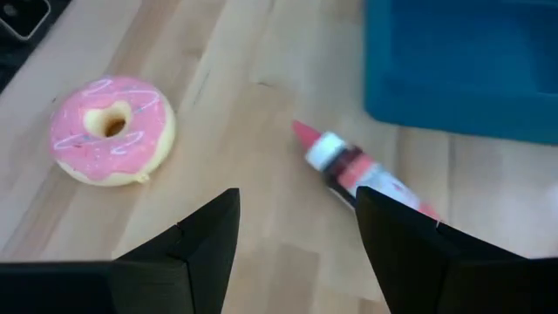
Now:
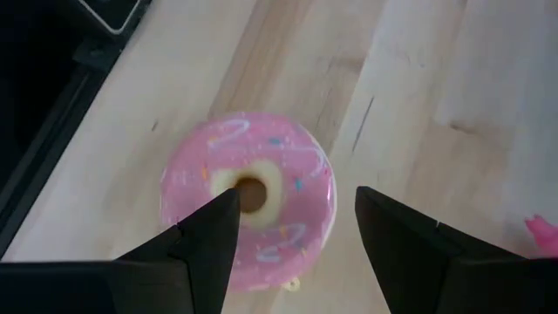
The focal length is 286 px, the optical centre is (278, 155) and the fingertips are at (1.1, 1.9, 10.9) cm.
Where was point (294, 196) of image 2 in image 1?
[136, 117]
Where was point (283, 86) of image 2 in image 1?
[147, 68]
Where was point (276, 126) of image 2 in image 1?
[128, 81]
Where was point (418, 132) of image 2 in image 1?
[237, 88]
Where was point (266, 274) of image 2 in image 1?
[117, 161]
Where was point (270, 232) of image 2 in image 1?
[121, 138]
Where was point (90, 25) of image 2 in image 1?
[2, 33]
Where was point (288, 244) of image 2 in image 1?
[131, 143]
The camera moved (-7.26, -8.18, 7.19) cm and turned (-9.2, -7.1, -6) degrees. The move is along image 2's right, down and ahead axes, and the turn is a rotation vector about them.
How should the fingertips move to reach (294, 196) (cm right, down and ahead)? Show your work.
Match in image 1: (136, 117)
Lens distortion: small
With the camera's turn undone = (136, 117) rotated by (9.2, 7.1, 6) degrees = (180, 59)
Parallax in y = 59 - 196 = -137 px
Pixels from centre = 59 - 155 = -96 px
Depth = (focal length · move down - pixels from centre · move ahead) / parallax = (286 · (-8.18) - (-96) · 7.19) / (-137) = (-2339.48 - (-690.24)) / (-137) = -1649.24 / (-137) = 12.0 cm
Right of the camera = (x - centre x) · depth / focal length = (294 - 278) · 12.0 / 286 = 0.7 cm
Down from the camera = (y - centre y) · depth / focal length = (196 - 155) · 12.0 / 286 = 1.7 cm
Offset = (right, down, depth) - fingertips = (0.7, 1.7, 12.0) - (1.1, 1.9, 10.9) = (-0.4, -0.2, 1.1) cm
Would closing now pinch that exact spot? maybe
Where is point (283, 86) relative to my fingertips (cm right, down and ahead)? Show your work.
Match in image 1: (147, 68)
Lens distortion: small
With the camera's turn undone = (147, 68) rotated by (9.2, 7.1, 6) degrees = (193, 8)
Parallax in x = 193 - 283 = -90 px
Pixels from centre = 193 - 278 = -85 px
Depth = (focal length · move right - pixels from centre · move ahead) / parallax = (286 · (-7.26) - (-85) · 7.19) / (-90) = (-2076.36 - (-611.15)) / (-90) = -1465.21 / (-90) = 16.3 cm
Right of the camera = (x - centre x) · depth / focal length = (283 - 278) · 16.3 / 286 = 0.3 cm
Down from the camera = (y - centre y) · depth / focal length = (86 - 155) · 16.3 / 286 = -3.9 cm
Offset = (right, down, depth) - fingertips = (0.3, -3.9, 16.3) - (1.1, 1.9, 10.9) = (-0.8, -5.8, 5.4) cm
Would closing now pinch that exact spot? no
